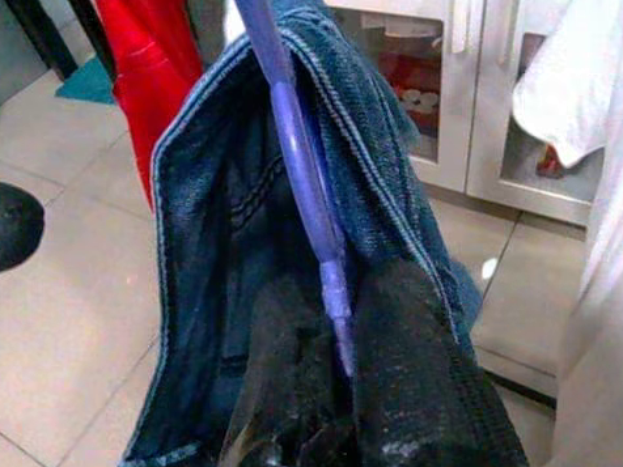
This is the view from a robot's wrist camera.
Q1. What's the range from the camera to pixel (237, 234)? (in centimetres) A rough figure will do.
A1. The camera is 13 centimeters from pixel (237, 234).

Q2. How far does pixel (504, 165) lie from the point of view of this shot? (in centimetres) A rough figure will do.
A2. Approximately 93 centimeters.

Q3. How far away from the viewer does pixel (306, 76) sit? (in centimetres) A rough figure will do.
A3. 10 centimeters, roughly.

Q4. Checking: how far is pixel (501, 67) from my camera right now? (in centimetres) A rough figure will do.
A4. Maybe 75 centimeters.

